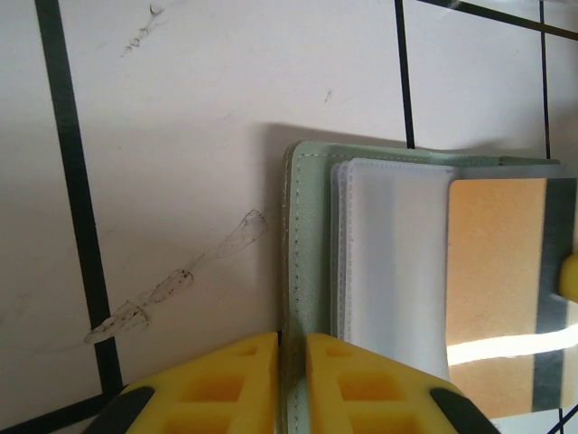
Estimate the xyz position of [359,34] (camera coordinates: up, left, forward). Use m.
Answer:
(0.056, -0.022, 0.108)

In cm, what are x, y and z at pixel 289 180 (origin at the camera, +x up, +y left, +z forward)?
(1.0, -0.1, 9.4)

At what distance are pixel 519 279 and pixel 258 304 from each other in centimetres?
9.3

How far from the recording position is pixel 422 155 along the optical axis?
0.398ft

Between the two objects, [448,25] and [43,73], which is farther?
[448,25]

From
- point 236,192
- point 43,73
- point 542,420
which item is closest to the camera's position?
point 43,73

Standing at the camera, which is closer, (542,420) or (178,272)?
(178,272)

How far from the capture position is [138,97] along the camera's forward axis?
7.6 cm

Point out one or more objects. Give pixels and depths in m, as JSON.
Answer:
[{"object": "tan card", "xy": [492, 271], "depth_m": 0.119}]

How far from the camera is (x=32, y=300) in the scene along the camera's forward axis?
0.067 m

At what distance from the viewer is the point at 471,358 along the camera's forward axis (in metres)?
0.119

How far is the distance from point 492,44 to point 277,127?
0.369 feet

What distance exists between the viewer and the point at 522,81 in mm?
159

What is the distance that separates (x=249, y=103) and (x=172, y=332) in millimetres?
58

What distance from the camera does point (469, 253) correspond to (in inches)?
4.55

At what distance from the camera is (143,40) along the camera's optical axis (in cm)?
7.7

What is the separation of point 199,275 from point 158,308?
1.1 cm

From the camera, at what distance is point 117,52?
7.4cm
